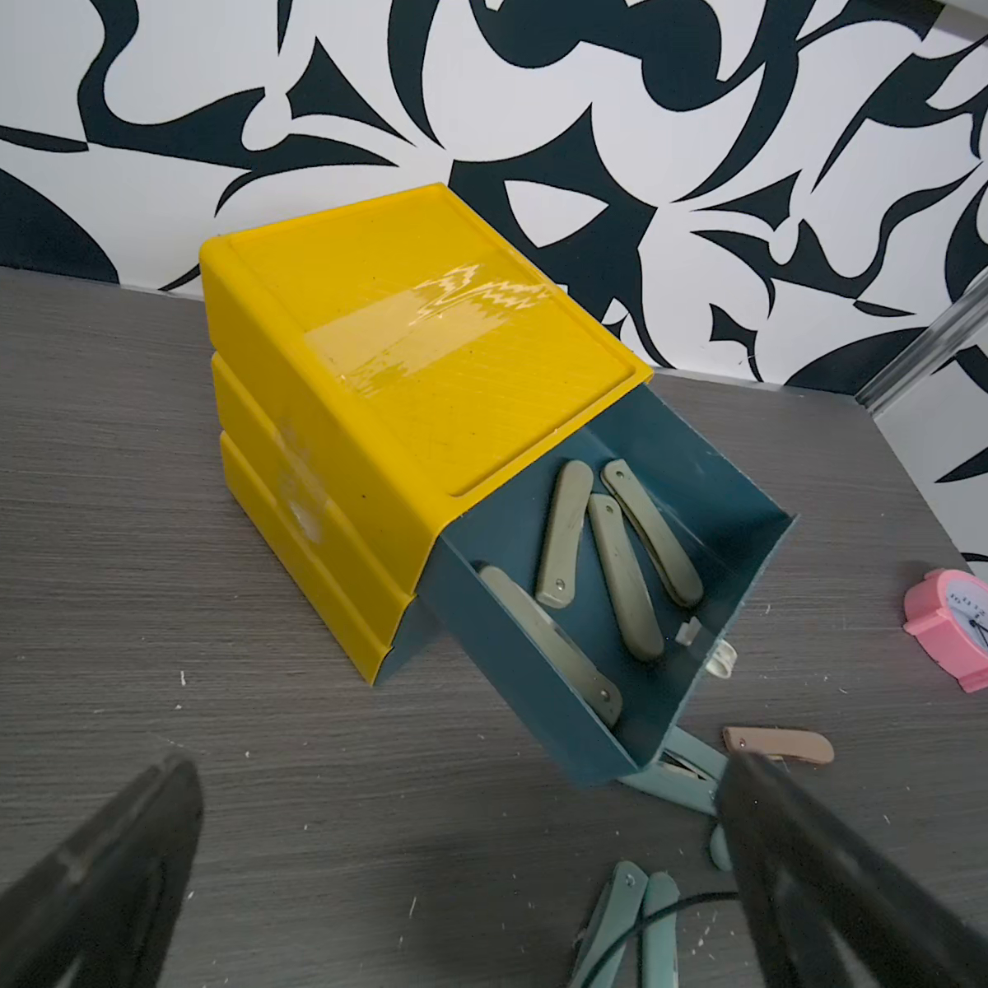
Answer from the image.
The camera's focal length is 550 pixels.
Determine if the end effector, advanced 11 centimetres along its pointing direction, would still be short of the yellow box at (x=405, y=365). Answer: Yes.
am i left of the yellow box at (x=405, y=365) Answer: No.
